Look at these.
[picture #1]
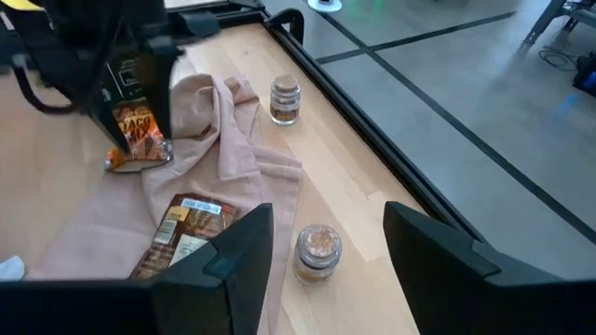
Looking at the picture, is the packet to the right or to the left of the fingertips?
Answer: Left.
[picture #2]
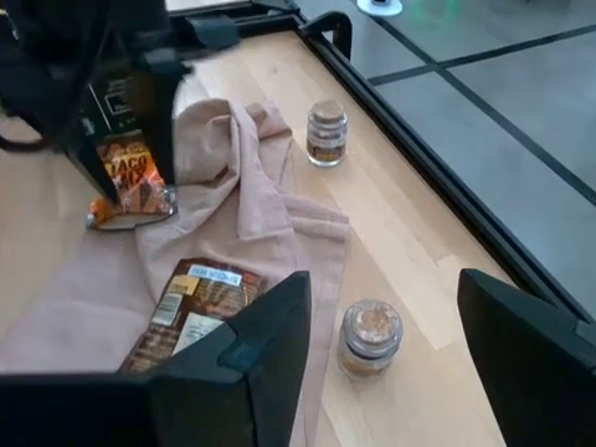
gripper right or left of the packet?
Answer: Right.
